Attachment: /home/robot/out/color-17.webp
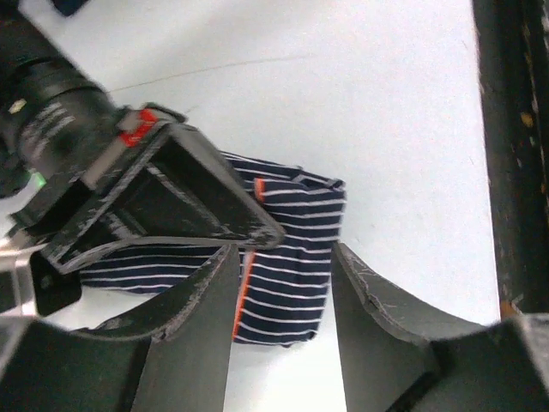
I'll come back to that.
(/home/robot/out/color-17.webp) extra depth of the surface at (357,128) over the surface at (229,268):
9.1 centimeters
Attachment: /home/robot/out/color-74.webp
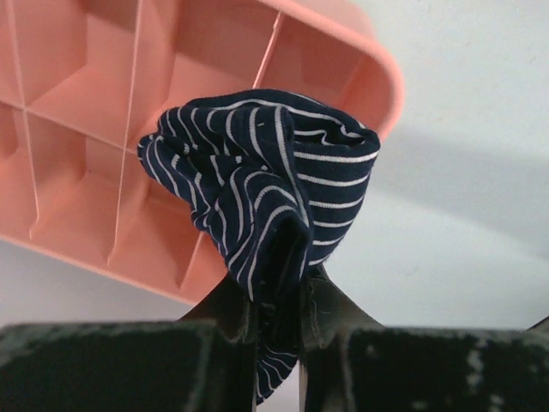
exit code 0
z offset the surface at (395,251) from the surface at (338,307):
25.6 centimeters
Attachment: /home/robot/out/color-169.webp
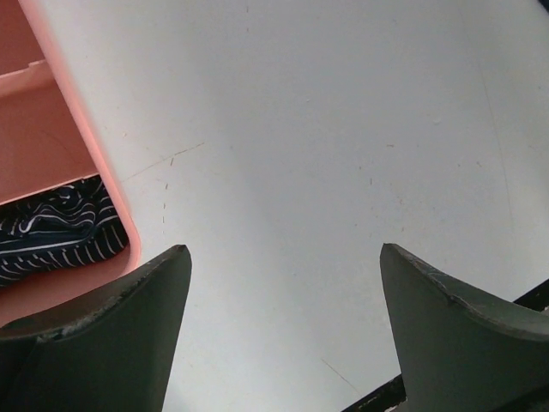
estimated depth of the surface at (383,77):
32.3 centimeters
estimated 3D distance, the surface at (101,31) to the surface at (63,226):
13.9 centimeters
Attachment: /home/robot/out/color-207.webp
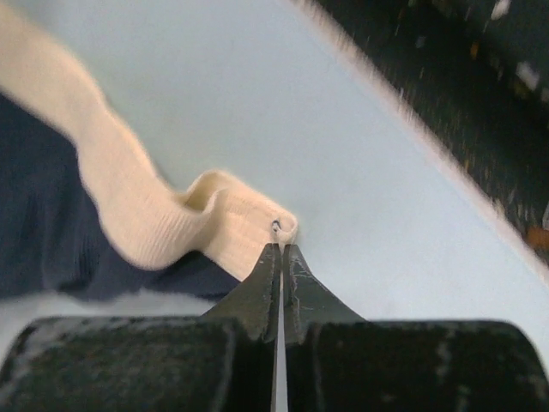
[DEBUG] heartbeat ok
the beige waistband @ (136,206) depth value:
16.8 centimeters
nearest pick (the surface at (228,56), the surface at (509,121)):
the surface at (509,121)
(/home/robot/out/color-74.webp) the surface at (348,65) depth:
23.0 centimeters
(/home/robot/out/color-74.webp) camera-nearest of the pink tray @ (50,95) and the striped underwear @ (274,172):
the striped underwear
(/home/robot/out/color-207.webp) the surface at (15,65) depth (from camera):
19.3 centimeters
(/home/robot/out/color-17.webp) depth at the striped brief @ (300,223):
20.3 centimeters
